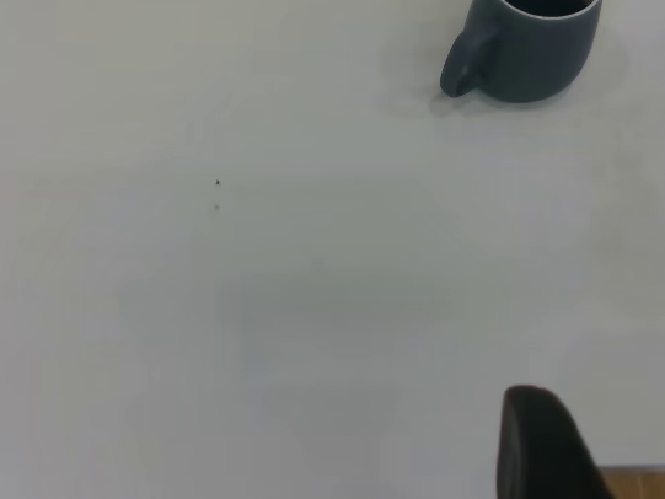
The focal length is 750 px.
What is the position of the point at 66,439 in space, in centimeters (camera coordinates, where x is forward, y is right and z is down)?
(47.6, -16.7, 12.0)

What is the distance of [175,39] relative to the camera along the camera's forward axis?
62.2 cm

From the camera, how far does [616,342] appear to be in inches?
19.47

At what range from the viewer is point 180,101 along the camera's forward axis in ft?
1.948

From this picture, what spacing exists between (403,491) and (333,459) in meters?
0.047

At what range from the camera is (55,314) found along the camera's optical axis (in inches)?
20.25

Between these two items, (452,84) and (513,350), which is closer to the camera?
(513,350)

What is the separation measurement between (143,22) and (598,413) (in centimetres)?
46.2

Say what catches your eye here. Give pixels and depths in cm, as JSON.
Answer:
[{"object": "cup", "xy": [529, 32], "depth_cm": 51.2}]

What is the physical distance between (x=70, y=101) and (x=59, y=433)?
10.32 inches

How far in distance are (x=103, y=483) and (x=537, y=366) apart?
0.927 feet

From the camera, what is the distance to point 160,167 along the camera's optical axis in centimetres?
56.6

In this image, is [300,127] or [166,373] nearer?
[166,373]

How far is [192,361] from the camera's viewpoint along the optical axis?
496 millimetres

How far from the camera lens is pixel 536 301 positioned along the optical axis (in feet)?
1.671

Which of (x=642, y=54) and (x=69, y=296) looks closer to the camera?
(x=69, y=296)

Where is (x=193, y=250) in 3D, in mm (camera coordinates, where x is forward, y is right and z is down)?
(534, -98, 0)

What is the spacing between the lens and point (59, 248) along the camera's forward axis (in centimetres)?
53.7
